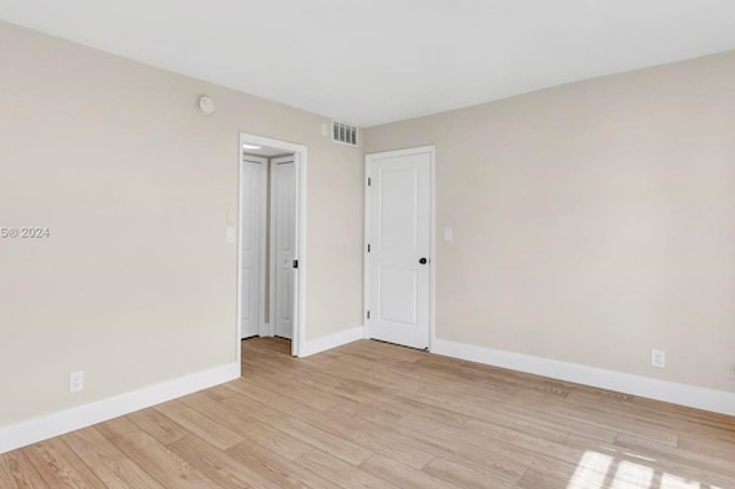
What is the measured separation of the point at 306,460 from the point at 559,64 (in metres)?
3.34

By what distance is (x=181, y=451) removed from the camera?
236 centimetres

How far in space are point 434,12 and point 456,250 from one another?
2.51 metres

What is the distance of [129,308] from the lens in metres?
2.81

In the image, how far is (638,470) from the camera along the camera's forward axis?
240 centimetres

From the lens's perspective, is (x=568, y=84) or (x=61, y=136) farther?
(x=568, y=84)

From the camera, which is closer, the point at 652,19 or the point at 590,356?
the point at 652,19

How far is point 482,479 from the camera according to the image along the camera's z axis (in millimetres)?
2233

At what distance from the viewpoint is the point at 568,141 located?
3.67 m

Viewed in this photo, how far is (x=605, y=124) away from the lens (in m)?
3.50

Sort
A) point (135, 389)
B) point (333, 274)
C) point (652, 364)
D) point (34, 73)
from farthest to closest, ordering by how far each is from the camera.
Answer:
point (333, 274) > point (652, 364) > point (135, 389) > point (34, 73)

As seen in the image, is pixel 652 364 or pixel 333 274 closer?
pixel 652 364

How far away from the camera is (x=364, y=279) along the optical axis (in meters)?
5.02

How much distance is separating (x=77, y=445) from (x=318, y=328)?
2.44m

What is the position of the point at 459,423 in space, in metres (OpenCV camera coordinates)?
(0.62, 1.23, 2.87)

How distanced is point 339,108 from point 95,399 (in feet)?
11.0

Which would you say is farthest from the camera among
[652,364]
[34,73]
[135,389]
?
[652,364]

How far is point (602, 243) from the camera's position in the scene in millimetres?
3553

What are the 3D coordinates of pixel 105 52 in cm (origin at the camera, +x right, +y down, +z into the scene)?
(-187, -137, 264)

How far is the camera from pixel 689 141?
3.20m

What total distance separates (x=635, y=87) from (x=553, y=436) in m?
2.74

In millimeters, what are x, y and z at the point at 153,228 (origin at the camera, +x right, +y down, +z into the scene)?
(-1669, -129, 2942)

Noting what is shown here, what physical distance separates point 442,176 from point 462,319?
1.55 m
